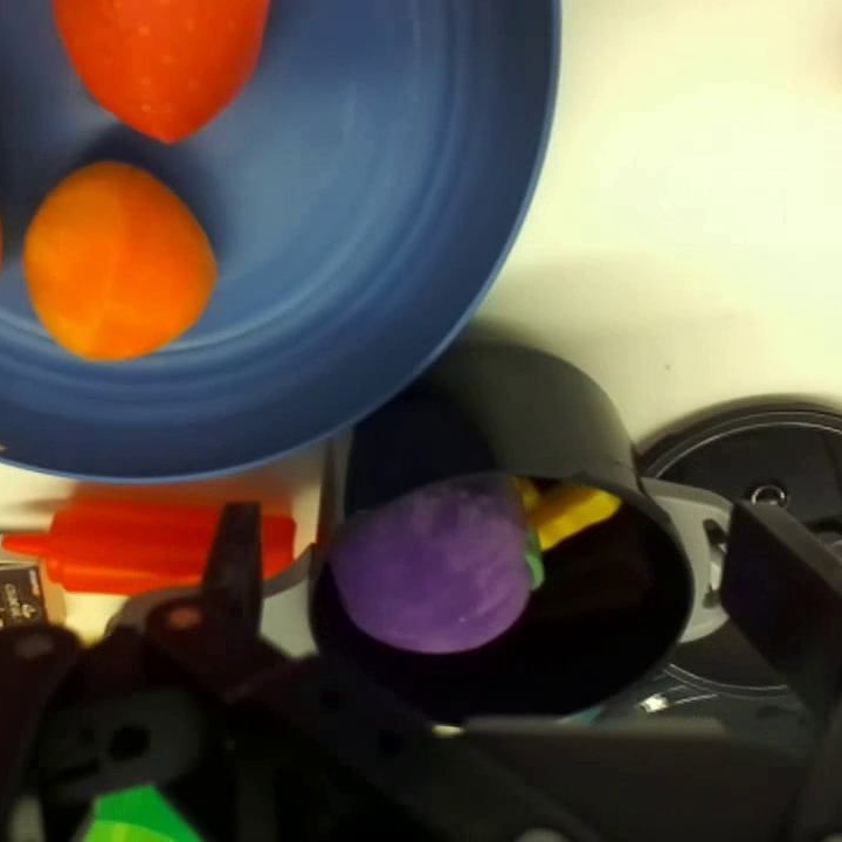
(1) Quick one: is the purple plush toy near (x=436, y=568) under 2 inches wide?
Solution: Nope.
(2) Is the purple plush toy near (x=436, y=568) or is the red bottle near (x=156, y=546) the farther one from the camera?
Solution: The red bottle.
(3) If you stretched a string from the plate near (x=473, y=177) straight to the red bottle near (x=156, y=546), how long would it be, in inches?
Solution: 7.0 inches.
